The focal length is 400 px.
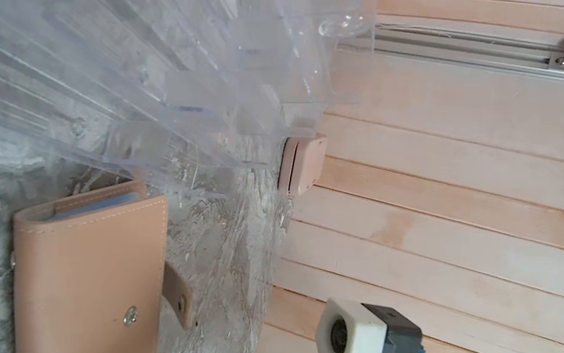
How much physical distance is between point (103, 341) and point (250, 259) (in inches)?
11.65

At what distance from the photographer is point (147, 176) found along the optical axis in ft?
0.70

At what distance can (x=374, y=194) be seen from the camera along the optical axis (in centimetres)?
71.5

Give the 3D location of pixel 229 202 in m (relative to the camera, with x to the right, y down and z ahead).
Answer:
(-0.048, 0.022, 0.350)

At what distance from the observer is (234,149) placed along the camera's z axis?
0.33 m

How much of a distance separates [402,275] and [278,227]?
0.26 meters

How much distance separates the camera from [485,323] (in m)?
0.66

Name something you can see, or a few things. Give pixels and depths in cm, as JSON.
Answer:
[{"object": "wallet", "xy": [85, 308], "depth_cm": 15.4}]

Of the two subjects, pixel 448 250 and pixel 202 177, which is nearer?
pixel 202 177

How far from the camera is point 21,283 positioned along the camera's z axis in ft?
0.44

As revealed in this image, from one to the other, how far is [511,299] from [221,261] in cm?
52.3

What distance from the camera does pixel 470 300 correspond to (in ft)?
2.19

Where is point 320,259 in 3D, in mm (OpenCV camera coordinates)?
(64, 141, 711)

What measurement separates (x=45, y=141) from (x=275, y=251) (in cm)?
47.3

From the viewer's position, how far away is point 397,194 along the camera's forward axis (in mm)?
709

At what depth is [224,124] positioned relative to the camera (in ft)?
0.98

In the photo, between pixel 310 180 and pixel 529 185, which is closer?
pixel 310 180

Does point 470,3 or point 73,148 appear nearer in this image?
point 73,148
